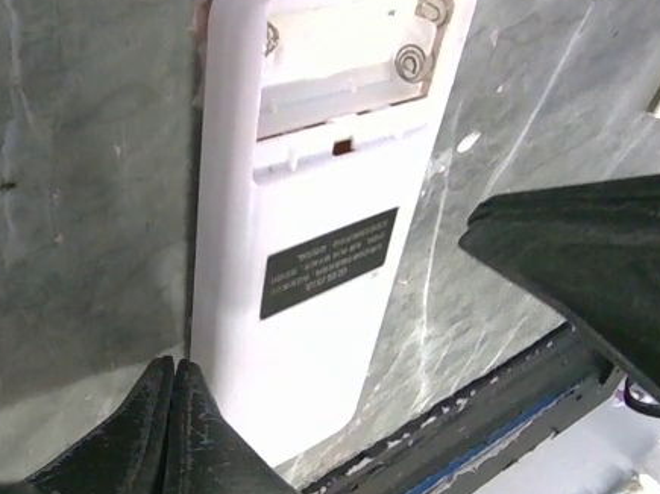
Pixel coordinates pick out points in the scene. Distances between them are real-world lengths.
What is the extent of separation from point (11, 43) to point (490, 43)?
0.120m

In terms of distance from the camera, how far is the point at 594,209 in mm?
149

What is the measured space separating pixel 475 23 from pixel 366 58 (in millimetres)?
44

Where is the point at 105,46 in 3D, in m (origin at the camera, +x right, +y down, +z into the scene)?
(-0.036, -0.033, 0.103)

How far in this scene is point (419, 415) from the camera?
287 millimetres

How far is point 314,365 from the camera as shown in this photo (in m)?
0.165

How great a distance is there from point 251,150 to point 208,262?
0.028 m

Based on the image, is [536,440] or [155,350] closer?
[155,350]

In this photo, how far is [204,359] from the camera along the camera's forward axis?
5.77 inches

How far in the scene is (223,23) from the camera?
106 millimetres

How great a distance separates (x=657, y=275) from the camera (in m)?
0.147

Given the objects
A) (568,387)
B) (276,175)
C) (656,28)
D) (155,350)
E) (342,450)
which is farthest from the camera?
(568,387)

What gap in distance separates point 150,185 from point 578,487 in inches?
25.25

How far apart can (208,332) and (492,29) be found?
10.1 centimetres

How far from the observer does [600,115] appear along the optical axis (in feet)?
0.780

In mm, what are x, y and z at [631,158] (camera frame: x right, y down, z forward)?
(112, -33, 276)

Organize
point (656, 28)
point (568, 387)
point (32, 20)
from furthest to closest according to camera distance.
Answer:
point (568, 387), point (656, 28), point (32, 20)

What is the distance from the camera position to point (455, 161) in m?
0.193

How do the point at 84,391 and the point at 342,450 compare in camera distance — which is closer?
the point at 84,391

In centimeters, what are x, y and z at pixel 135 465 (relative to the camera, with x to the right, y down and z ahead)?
(-2.5, 2.8, 8.0)

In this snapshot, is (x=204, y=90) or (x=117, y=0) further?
(x=204, y=90)

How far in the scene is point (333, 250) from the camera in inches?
5.67
